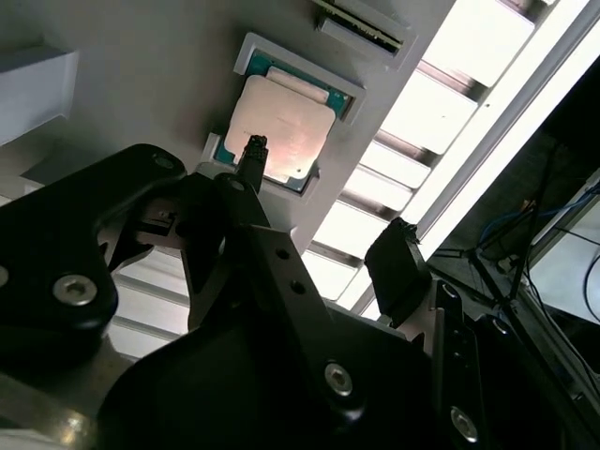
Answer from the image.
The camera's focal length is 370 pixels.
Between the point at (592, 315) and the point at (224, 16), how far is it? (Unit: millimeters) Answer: 1605 millimeters
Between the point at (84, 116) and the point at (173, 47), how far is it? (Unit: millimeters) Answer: 58 millimeters
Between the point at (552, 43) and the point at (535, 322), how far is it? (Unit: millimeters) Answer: 1058 millimeters
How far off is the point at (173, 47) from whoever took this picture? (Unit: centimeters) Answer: 17 centimeters
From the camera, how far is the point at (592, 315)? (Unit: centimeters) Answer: 129 centimeters
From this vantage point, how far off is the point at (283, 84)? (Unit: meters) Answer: 0.16 meters
